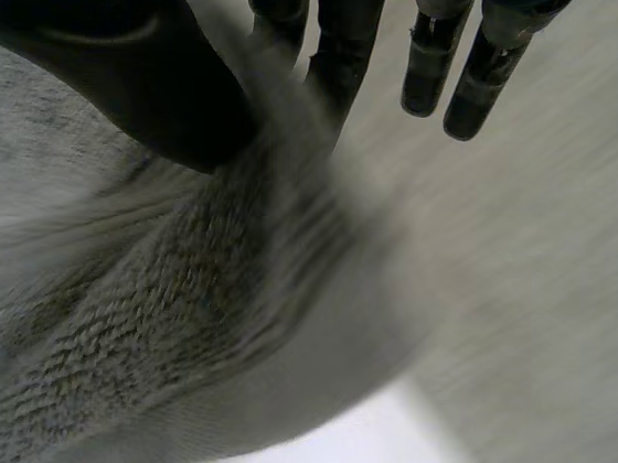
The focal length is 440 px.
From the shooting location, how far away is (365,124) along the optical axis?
0.595 meters

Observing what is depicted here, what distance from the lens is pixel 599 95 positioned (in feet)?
1.564

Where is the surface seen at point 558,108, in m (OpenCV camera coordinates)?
(0.280, -0.138, 0.494)

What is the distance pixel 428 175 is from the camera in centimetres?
56.4

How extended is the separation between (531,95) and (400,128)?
154 millimetres

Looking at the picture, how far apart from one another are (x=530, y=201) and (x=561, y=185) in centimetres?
3.5

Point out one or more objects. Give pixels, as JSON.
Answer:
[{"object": "towel", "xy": [164, 321]}]

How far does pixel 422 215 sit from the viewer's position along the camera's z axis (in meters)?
0.572

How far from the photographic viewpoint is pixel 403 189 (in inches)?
22.84

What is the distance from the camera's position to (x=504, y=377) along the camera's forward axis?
546 mm

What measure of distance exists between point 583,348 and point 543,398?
77 mm

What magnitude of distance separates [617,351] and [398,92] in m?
0.395

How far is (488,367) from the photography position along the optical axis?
553 millimetres

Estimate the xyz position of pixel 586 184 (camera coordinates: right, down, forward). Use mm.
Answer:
(307, -52, 489)

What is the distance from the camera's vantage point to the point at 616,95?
0.470 meters
